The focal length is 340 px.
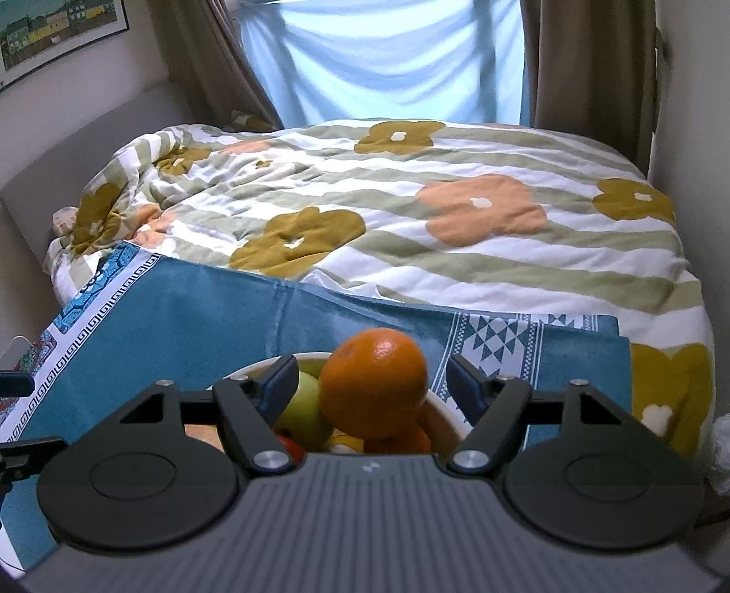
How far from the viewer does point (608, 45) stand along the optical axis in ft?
2.36

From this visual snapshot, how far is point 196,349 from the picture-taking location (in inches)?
10.98

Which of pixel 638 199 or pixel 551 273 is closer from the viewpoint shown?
pixel 551 273

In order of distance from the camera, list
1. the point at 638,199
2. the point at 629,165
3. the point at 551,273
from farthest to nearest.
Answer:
the point at 629,165, the point at 638,199, the point at 551,273

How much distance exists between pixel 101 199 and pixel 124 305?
0.87 meters

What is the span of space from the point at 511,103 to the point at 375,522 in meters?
1.51

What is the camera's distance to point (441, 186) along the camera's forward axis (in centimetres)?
76.6

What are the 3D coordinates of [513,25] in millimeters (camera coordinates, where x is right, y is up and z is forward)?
(562, 1003, 955)

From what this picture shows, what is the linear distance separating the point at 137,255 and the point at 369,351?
45.1 cm

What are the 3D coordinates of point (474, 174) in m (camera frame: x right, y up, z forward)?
(0.263, 0.271, 0.793)

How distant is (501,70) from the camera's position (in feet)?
3.64

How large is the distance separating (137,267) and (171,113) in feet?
4.80

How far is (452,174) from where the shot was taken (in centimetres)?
80.5

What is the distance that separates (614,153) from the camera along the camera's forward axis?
0.85 m

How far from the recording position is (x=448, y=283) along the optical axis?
0.57m

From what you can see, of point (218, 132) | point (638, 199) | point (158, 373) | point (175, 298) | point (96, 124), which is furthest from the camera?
point (218, 132)

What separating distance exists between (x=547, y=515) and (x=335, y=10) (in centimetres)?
164.9

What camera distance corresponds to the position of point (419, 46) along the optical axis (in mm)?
1154

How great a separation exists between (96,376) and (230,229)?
62.7 centimetres

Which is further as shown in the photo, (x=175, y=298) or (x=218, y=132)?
(x=218, y=132)

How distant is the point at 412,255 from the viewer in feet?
2.09

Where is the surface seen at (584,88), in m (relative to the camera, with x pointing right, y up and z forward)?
(0.761, 0.687, 0.876)

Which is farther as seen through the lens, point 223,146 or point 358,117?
point 358,117
